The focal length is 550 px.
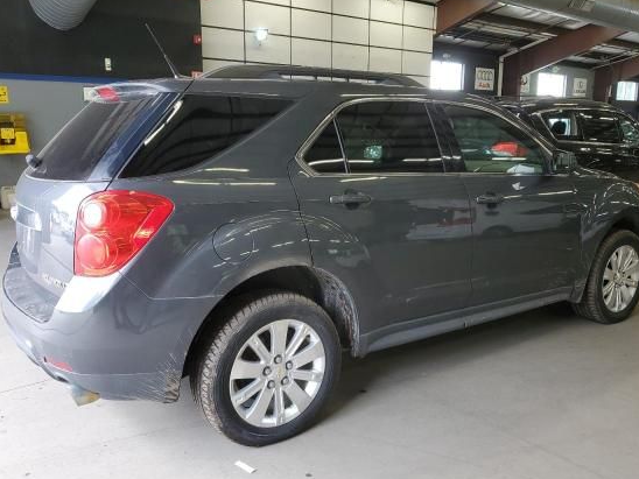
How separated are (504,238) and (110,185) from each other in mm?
2009

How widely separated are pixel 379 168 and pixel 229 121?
0.73 metres

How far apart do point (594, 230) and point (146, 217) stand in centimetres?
275

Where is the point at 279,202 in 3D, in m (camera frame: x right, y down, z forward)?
(-0.16, -0.15, 2.23)

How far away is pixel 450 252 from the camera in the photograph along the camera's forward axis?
2.76 meters

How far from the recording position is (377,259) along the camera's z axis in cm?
249

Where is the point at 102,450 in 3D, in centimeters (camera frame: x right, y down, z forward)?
(-90, 88, 231)

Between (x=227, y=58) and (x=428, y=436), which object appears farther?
(x=227, y=58)

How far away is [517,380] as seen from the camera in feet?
9.66

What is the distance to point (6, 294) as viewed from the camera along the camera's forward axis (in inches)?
96.0

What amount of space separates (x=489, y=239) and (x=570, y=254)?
0.78 meters

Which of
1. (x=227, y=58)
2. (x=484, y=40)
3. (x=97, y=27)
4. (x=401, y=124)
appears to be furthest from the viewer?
(x=484, y=40)

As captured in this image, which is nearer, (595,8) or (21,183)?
(21,183)

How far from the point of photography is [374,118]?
261 cm

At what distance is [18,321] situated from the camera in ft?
7.36

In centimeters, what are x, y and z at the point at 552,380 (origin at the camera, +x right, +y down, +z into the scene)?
(125, 76, 294)

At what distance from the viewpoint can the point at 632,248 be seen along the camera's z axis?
372 centimetres

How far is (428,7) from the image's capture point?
48.2 feet

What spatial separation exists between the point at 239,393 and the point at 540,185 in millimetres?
2069

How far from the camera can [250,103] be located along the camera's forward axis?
90.5 inches

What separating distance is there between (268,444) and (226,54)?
11.0m

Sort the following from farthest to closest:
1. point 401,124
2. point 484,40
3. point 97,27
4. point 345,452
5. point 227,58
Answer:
1. point 484,40
2. point 227,58
3. point 97,27
4. point 401,124
5. point 345,452

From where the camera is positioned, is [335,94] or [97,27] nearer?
[335,94]
